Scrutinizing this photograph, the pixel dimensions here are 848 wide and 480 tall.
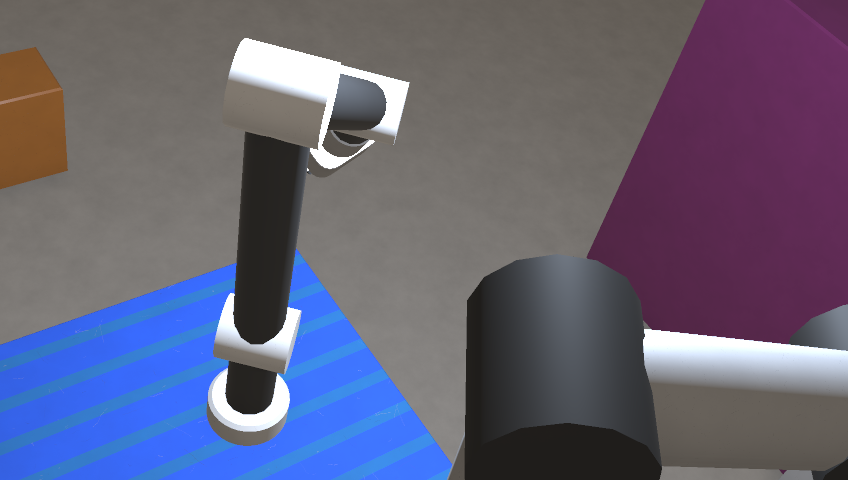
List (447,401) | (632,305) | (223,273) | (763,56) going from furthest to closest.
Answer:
(447,401)
(763,56)
(223,273)
(632,305)

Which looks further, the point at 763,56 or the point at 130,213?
the point at 130,213

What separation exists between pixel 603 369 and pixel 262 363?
52.9cm

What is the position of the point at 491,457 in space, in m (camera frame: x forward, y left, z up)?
(0.544, -0.034, -0.110)

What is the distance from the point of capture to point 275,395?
3.653 feet

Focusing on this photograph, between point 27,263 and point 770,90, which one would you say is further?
point 27,263

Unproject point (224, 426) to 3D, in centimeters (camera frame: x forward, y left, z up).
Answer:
(108.5, 20.2, -18.9)

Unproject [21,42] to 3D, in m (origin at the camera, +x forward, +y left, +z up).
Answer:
(2.546, 0.956, 0.469)

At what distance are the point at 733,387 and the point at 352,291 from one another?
1.653 metres

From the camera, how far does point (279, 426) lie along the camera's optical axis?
1.109 m

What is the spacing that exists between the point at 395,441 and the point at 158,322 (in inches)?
11.61

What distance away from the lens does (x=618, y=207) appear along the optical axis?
2285mm

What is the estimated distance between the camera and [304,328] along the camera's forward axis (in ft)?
4.014

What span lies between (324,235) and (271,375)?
1.273 meters

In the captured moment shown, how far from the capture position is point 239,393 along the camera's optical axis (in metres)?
1.068

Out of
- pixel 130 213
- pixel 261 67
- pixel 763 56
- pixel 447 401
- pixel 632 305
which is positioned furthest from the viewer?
pixel 130 213

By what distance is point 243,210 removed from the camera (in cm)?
85.7

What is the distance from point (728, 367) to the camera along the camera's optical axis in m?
0.613

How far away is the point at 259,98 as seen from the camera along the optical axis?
0.736 m

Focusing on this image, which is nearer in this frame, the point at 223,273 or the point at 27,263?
the point at 223,273

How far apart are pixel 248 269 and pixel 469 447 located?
0.405 meters

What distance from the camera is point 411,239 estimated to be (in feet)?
7.752

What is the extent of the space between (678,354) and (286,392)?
1.968 ft
